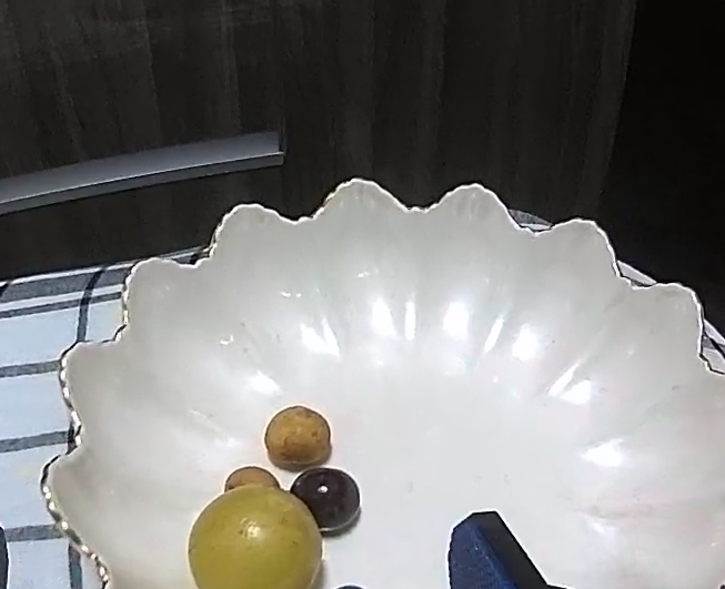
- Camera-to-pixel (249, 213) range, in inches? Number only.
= 13.3
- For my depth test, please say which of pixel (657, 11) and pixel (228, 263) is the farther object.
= pixel (657, 11)
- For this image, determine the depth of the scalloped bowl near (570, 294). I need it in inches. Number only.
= 13.2
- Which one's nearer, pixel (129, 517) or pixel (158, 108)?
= pixel (129, 517)
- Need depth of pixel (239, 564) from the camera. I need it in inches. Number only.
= 8.4
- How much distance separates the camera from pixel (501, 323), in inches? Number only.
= 13.7
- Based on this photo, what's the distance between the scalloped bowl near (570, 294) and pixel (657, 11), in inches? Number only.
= 18.9
